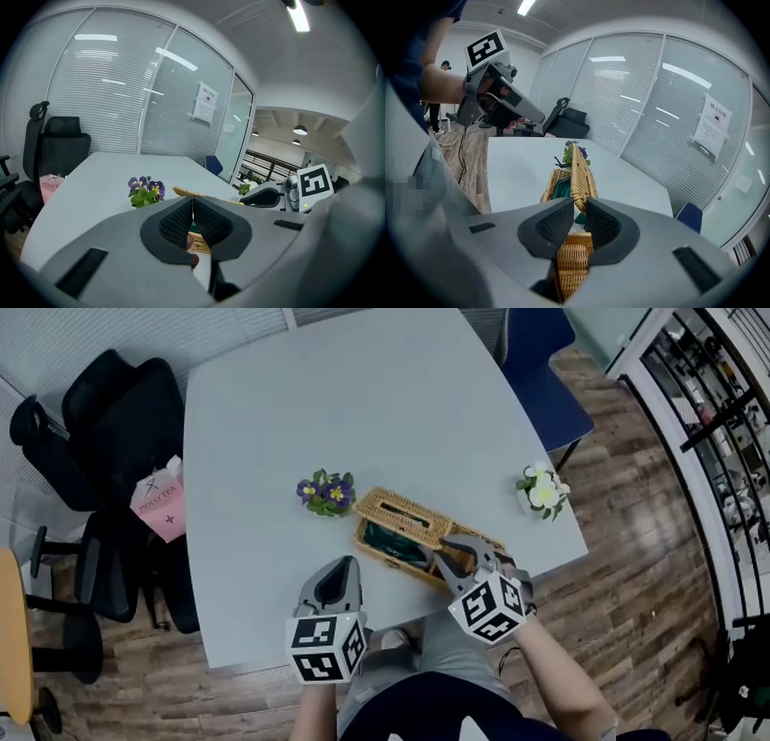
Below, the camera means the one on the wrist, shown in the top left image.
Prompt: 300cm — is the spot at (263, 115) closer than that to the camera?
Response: No.

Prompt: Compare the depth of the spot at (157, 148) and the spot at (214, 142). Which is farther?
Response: The spot at (214, 142).

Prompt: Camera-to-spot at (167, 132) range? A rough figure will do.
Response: 94cm.

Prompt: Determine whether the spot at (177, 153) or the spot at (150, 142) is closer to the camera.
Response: The spot at (150, 142).

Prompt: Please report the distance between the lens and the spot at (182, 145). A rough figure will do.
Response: 109cm.

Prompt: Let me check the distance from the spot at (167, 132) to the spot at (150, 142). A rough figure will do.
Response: 21cm.

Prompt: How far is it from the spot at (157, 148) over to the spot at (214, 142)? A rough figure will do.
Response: 84cm.

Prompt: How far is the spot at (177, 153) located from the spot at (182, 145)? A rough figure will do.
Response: 12cm.

